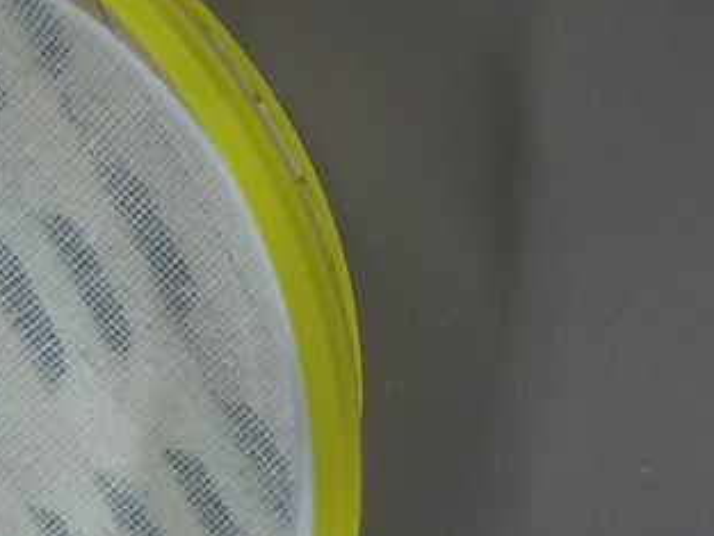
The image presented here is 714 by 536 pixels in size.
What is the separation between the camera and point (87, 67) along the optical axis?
182mm

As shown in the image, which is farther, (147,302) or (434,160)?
(434,160)

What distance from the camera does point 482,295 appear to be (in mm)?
219

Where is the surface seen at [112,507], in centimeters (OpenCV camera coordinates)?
(-4.6, 4.5, 20.0)

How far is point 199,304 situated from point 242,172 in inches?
1.85

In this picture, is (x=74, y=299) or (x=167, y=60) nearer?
(x=167, y=60)

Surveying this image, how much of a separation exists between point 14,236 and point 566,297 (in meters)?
0.110

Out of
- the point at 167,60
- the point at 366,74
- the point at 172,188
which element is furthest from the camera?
the point at 366,74

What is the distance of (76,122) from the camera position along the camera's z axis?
18.6cm

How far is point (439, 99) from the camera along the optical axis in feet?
0.695

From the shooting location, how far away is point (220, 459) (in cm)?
19.9

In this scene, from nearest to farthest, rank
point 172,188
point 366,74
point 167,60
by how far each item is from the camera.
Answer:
point 167,60 < point 172,188 < point 366,74

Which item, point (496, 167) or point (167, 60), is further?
point (496, 167)

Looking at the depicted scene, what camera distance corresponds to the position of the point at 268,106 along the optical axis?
0.664ft

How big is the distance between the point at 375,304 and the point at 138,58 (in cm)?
7.5

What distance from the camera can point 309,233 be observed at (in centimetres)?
15.9

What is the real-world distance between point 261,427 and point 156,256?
3.7cm

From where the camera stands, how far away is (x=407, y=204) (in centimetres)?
21.5

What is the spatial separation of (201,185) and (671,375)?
106 mm

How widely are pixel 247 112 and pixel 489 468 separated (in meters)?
0.106

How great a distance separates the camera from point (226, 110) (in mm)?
151

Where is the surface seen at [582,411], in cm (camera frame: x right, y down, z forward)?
(4.6, 2.9, 22.4)

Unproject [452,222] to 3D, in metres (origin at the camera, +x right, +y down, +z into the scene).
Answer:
(0.019, -0.009, 0.216)
